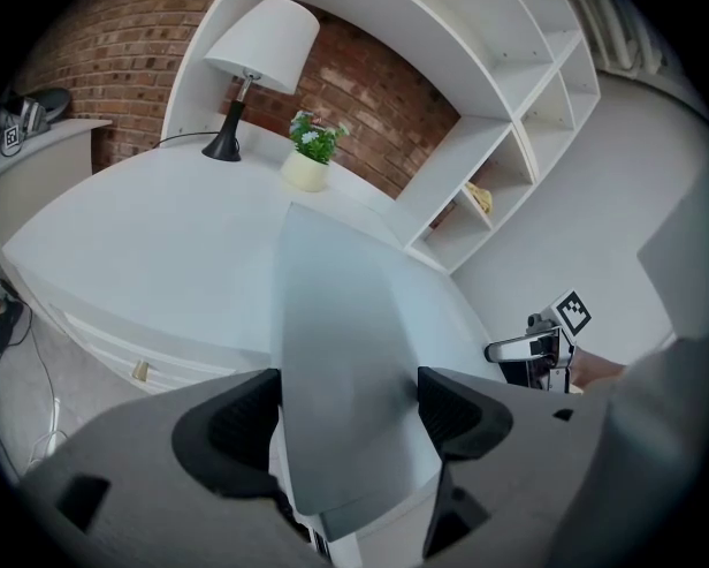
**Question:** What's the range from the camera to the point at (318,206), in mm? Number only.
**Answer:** 380

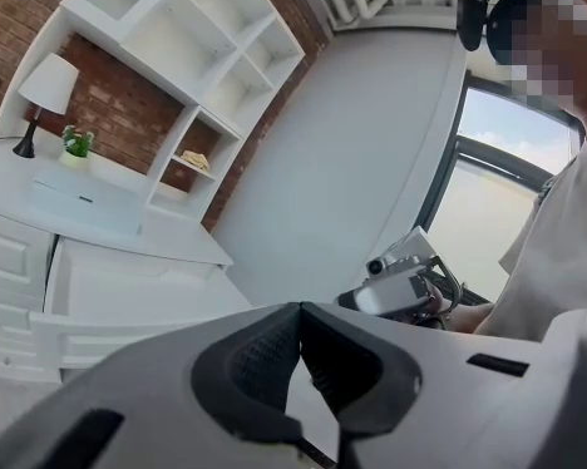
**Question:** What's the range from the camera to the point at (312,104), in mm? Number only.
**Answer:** 1132

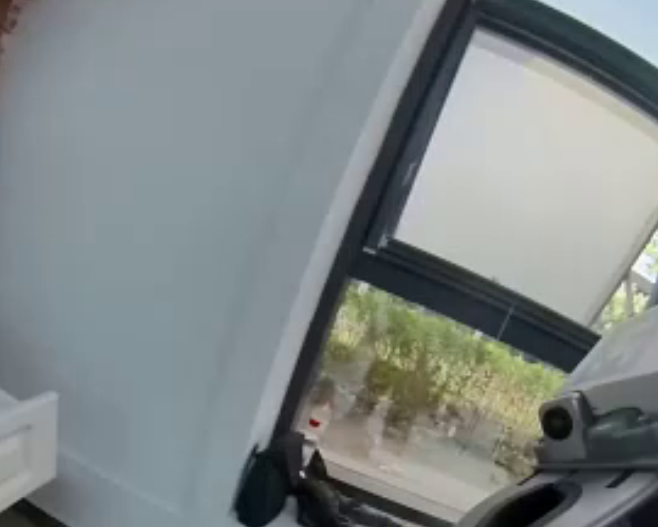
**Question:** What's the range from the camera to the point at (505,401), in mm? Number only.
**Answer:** 977

